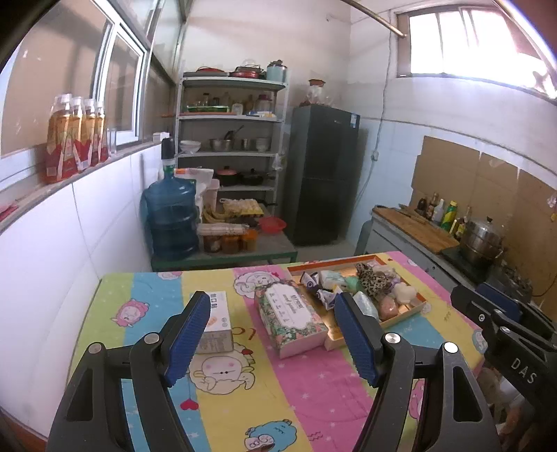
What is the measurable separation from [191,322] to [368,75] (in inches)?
105.99

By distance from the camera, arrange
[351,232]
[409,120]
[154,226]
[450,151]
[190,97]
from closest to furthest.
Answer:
[154,226] → [450,151] → [409,120] → [190,97] → [351,232]

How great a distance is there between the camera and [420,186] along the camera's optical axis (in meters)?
1.451

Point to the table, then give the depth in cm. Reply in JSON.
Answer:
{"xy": [313, 382], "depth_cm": 28.5}

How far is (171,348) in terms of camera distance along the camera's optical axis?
2.76 inches

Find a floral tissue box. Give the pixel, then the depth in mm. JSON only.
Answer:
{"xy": [291, 318], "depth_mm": 338}

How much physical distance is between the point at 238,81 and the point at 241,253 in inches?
62.28

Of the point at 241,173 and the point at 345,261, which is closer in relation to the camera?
the point at 345,261

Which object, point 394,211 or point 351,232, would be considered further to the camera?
point 351,232

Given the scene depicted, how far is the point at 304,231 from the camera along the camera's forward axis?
2.282 metres

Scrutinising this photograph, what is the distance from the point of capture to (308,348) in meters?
0.336

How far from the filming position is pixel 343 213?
7.933ft

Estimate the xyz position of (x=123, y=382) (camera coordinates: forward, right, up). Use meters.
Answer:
(0.223, -0.246, -0.234)

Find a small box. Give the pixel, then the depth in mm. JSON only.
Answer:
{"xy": [217, 323], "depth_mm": 303}

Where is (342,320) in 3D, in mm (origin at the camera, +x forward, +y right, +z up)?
(104, 36, -43)

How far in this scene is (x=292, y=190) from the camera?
2205 millimetres

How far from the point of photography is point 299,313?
34.9cm

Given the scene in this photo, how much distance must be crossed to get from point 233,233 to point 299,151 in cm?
130.7

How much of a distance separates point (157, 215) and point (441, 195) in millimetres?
1884

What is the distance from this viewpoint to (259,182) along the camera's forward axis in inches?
84.80
